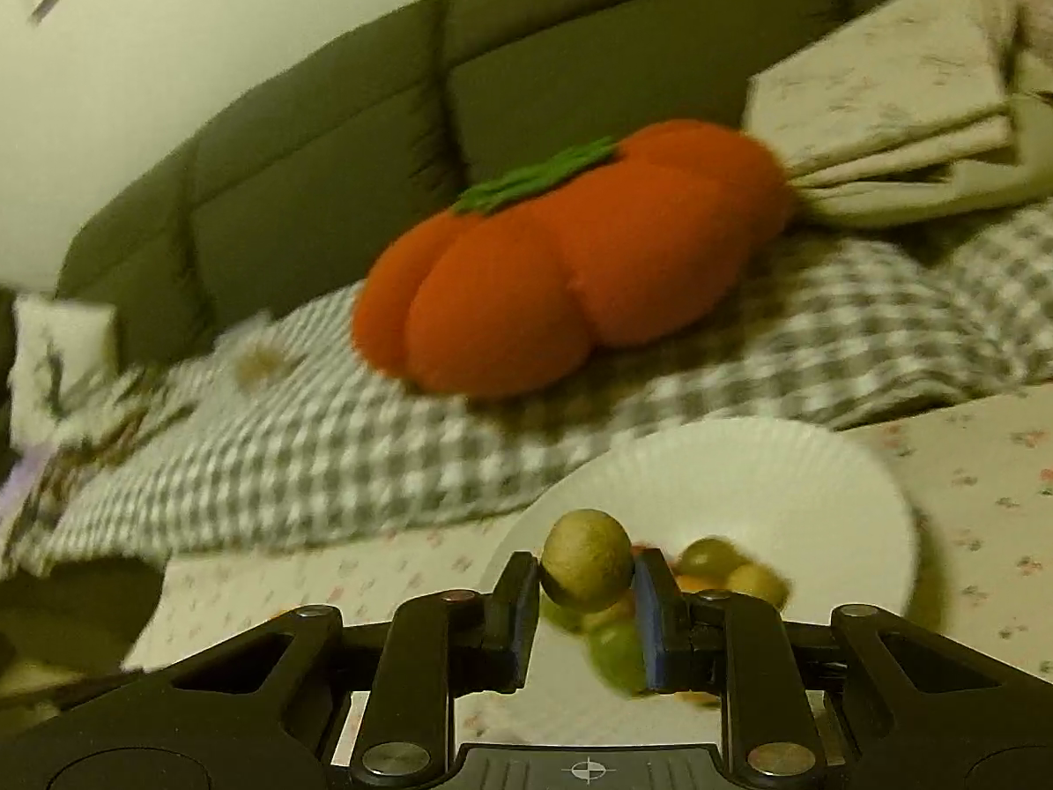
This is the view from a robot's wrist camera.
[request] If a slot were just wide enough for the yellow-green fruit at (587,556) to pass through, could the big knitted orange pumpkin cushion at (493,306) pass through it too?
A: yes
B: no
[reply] B: no
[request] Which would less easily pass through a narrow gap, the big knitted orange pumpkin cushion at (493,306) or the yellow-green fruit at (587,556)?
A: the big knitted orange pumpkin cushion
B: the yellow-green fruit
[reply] A: the big knitted orange pumpkin cushion
